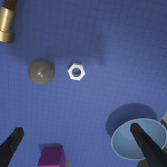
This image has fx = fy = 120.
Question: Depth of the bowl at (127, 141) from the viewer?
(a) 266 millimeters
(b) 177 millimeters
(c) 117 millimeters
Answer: (a) 266 millimeters

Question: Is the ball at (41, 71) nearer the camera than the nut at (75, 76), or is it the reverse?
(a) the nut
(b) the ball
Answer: (b) the ball

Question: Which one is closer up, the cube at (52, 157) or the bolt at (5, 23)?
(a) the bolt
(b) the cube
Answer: (a) the bolt

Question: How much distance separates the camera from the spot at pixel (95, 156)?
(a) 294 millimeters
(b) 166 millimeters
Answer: (a) 294 millimeters

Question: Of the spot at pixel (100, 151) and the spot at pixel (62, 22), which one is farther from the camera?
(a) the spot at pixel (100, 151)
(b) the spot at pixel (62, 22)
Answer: (a) the spot at pixel (100, 151)

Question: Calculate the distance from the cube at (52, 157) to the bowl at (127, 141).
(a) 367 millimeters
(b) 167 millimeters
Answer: (b) 167 millimeters

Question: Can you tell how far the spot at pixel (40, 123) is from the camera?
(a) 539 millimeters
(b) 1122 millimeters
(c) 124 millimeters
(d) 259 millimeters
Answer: (d) 259 millimeters

